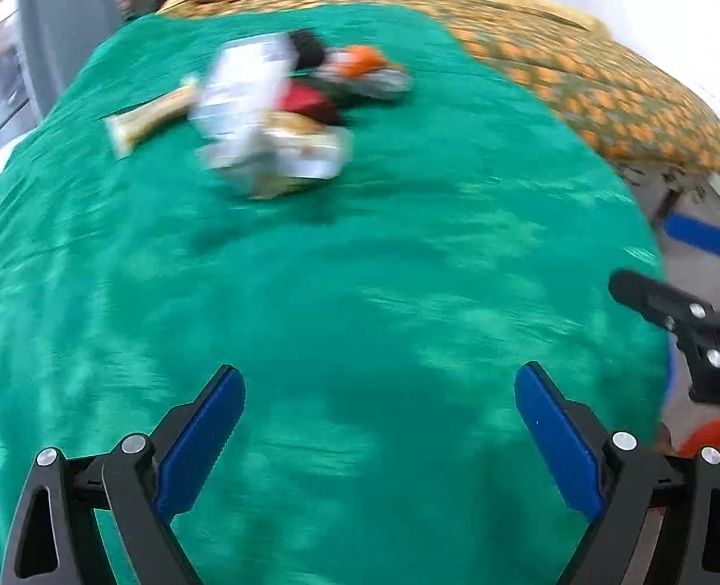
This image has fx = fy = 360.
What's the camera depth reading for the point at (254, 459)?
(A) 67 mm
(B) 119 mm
(B)
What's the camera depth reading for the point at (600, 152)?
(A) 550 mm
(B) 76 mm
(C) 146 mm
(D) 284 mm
(A)
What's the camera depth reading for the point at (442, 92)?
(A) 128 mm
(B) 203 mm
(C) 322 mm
(C)
